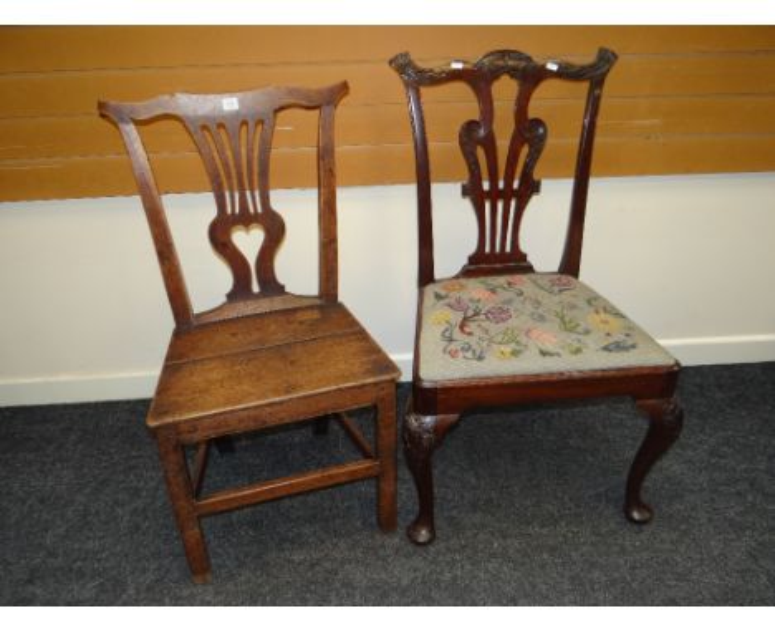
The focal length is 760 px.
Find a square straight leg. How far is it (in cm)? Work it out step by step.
Location: (184, 504)
Opposite edges: (164, 431), (204, 582)
Size in pixels = √((204 − 164)² + (582 − 431)²) = 156 px
True size ≈ 29.2 cm
Distance from the camera = focal length × true size ÷ size in pixels = 760 × 29.2 ÷ 156 = 142.3 cm
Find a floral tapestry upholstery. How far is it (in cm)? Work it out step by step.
Location: (525, 330)
Opposite edges: (423, 323), (674, 360)
Size in pixels = √((674 − 423)² + (360 − 323)²) = 254 px
True size ≈ 51.1 cm
Distance from the camera = focal length × true size ÷ size in pixels = 760 × 51.1 ÷ 254 = 152.9 cm
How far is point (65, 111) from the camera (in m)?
1.665
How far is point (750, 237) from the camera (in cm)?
202.5
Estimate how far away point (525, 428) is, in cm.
194.8
